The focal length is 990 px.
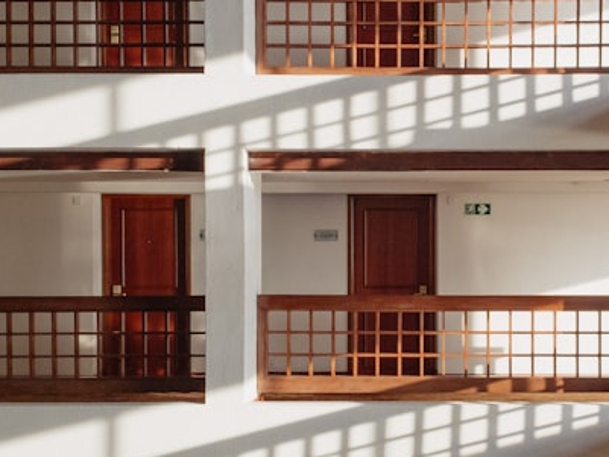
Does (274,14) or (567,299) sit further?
(274,14)

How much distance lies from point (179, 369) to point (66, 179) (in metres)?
1.91

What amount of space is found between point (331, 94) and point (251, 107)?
0.54m

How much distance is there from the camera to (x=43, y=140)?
6.90m

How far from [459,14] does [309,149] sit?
2.50 m

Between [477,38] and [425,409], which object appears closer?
[425,409]

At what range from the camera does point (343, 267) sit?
9.05m

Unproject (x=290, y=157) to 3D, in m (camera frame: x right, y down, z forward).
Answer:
(-0.08, -0.48, 6.77)

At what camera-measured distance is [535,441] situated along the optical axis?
21.2 feet

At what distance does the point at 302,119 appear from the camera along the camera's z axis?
264 inches

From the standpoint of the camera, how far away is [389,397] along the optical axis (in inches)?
265

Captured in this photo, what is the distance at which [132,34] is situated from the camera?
9069 millimetres

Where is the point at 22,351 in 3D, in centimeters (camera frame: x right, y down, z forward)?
(-238, 106, 879)

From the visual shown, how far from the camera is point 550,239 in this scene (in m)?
8.78

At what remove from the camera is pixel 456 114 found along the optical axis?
21.8 feet

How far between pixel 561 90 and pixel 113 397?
148 inches

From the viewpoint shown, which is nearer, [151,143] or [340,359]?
[151,143]

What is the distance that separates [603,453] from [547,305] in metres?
1.06

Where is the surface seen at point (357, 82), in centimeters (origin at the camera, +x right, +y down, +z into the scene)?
(37, -97, 668)

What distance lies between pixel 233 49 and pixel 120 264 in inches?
123

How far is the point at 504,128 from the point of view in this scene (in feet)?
21.6
